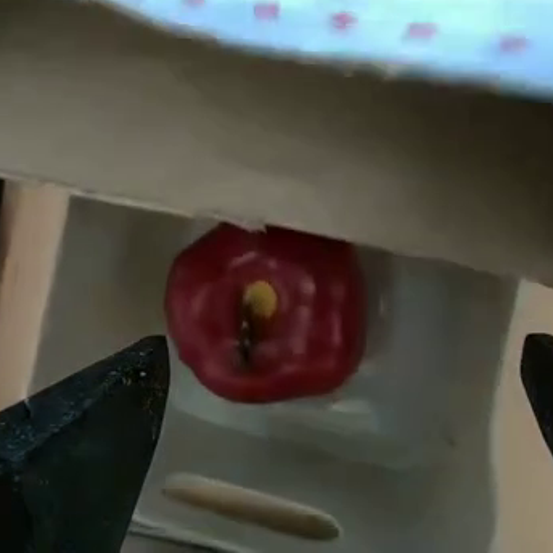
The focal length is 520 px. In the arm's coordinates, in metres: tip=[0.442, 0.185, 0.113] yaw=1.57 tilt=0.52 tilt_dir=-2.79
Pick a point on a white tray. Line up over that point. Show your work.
White tray: at (423, 360)
Where the gripper would land: (364, 353)
Gap right in the image ≈ 0.019 m
Gap up in the image ≈ -0.005 m
Image right, in the arm's axes = (cos(yaw), sin(yaw)) = (cos(1.57), sin(1.57)) = (0.001, 1.000)
Image up, in the arm's axes = (-sin(yaw), cos(yaw)) = (-1.000, 0.001)
Move = gap right × image right + gap up × image up = 0.019 × (0.001, 1.000) + (-0.005) × (-1.000, 0.001) = (0.005, 0.019) m
Goal = tip + move = (0.442, 0.185) + (0.005, 0.019) = (0.447, 0.204) m
Distance to move = √(0.005² + 0.019²) = 0.01965 m
Already lined up (within 0.02 m)? 0.01965 < 0.02, so yes
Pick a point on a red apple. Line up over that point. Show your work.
Red apple: at (264, 311)
Where the gripper would land: (364, 353)
Gap right in the image ≈ -0.027 m
Gap up in the image ≈ 0.012 m
Image right, in the arm's axes = (cos(yaw), sin(yaw)) = (cos(1.57), sin(1.57)) = (0.001, 1.000)
Image up, in the arm's axes = (-sin(yaw), cos(yaw)) = (-1.000, 0.001)
Move = gap right × image right + gap up × image up = -0.027 × (0.001, 1.000) + 0.012 × (-1.000, 0.001) = (-0.012, -0.027) m
Goal = tip + move = (0.442, 0.185) + (-0.012, -0.027) = (0.430, 0.158) m
Distance to move = √((-0.012)² + (-0.027)²) = 0.030 m
Already lined up (within 0.02 m)? 0.030 ≥ 0.02, so no
